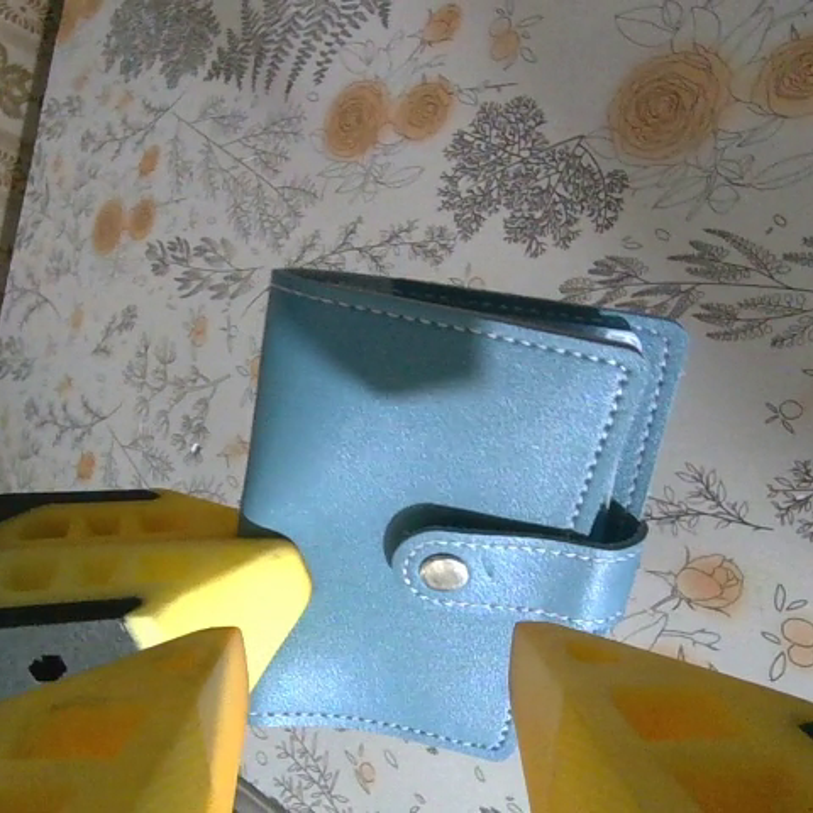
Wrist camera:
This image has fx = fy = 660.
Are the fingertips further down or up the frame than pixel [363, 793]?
up
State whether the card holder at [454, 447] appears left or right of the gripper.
right
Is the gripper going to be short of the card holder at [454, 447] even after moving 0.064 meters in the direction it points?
no
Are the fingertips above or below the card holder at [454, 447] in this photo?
below
